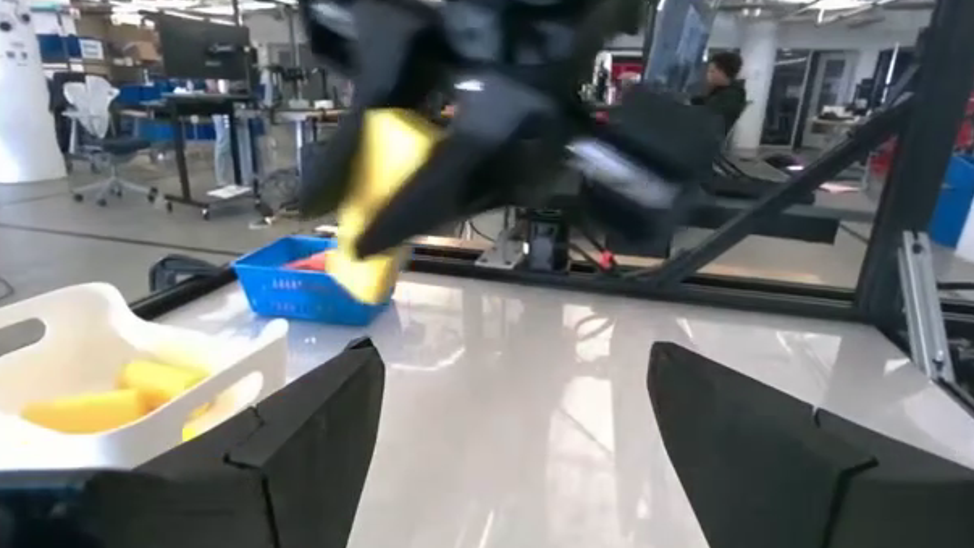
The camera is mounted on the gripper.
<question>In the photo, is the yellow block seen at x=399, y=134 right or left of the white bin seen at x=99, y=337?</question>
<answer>right</answer>
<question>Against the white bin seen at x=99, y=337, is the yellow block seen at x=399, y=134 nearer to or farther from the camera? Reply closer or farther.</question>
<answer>closer</answer>
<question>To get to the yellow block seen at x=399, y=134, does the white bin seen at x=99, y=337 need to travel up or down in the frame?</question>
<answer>up</answer>
